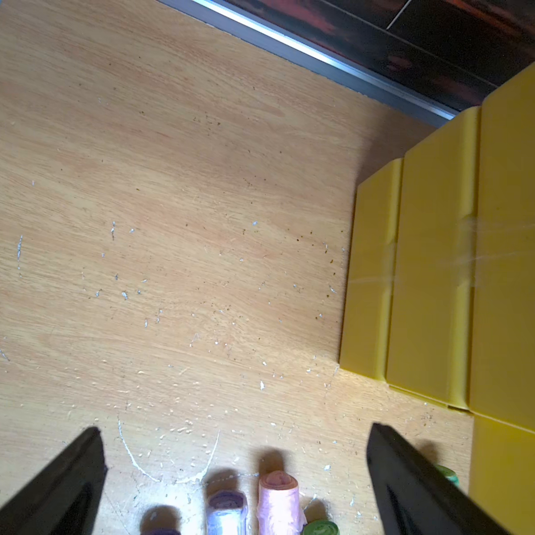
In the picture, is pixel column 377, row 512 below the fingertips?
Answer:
yes
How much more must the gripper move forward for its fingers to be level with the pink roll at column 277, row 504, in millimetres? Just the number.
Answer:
91
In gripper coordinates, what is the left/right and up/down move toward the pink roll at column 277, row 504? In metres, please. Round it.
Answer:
right by 0.04, down by 0.21
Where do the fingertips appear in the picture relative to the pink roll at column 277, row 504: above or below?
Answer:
above
